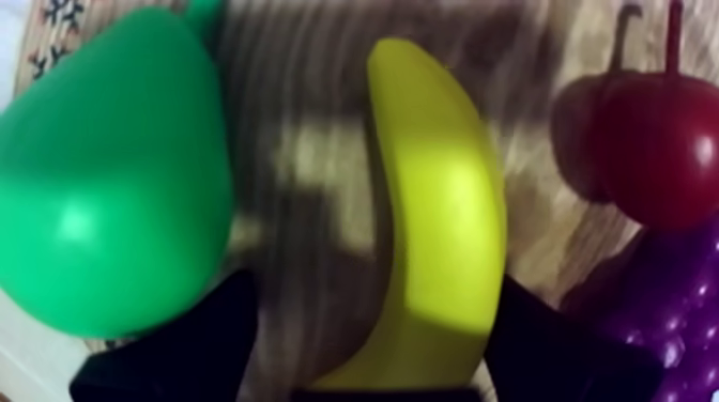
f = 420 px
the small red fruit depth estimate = 8.8 cm
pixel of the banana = (439, 214)
